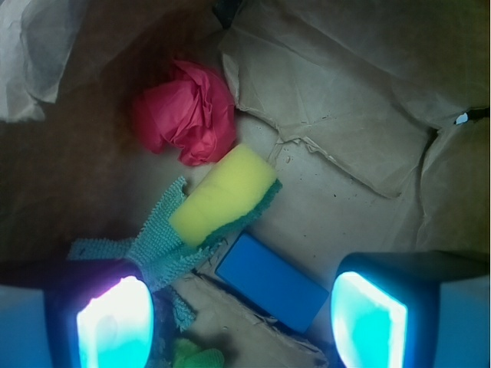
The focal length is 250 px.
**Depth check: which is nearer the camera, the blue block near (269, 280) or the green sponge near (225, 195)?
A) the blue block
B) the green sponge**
B

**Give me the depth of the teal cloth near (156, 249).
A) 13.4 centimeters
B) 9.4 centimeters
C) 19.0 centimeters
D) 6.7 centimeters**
A

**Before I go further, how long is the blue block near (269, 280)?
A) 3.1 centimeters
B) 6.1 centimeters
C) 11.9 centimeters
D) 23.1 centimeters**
B

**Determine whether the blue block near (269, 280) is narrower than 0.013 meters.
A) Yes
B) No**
B

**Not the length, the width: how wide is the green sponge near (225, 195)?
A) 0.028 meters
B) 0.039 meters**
A

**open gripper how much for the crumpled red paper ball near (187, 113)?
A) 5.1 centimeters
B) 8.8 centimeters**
A

